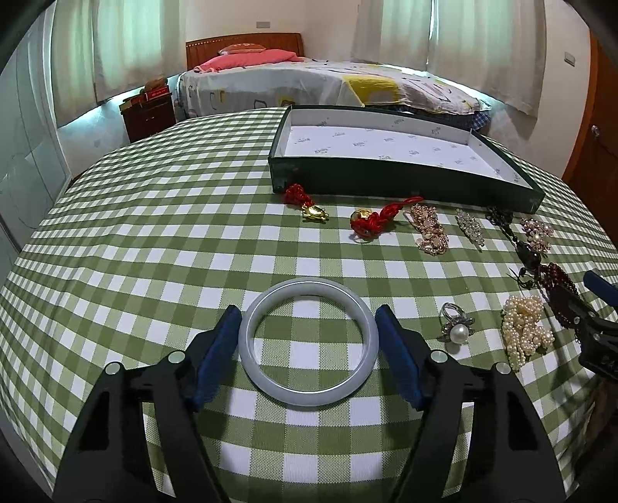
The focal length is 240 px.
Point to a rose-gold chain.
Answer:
[429,228]

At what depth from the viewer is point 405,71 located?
4.422ft

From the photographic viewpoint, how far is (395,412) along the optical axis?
0.084 metres

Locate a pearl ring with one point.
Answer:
[456, 329]

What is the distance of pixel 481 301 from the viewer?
0.402 feet

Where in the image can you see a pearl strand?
[525, 329]

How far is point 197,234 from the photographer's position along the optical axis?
164 millimetres

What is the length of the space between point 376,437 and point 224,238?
0.499 feet

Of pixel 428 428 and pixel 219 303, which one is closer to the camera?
pixel 428 428

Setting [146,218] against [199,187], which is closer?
[146,218]

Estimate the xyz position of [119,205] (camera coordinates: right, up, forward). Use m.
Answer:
(-0.210, 0.049, 0.198)

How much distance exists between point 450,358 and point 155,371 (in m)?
0.105

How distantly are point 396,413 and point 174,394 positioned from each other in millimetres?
91

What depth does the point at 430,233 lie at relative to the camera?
0.163 meters

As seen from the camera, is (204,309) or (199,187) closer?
(204,309)

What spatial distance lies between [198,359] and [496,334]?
0.520 feet

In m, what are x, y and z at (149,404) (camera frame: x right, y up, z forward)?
(-0.080, -0.077, 0.079)

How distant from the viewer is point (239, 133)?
32.0 cm

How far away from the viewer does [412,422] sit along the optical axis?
80 millimetres

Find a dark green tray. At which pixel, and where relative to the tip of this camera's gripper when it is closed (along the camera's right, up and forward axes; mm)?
[406, 182], offset (82, 92, 54)

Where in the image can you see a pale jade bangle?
(308,343)

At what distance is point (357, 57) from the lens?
1.590 metres
